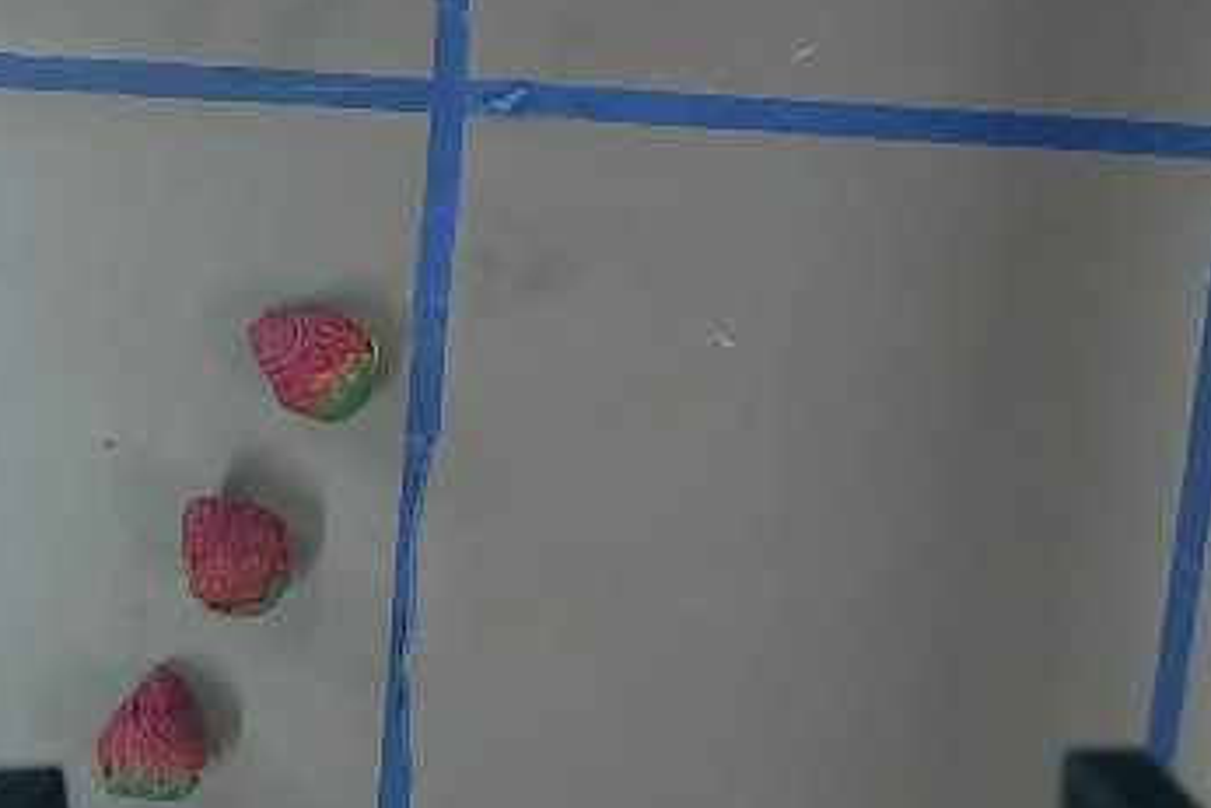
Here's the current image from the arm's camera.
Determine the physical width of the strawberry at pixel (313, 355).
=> 3.2 centimeters
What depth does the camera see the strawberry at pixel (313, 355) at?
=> 45.3 centimeters
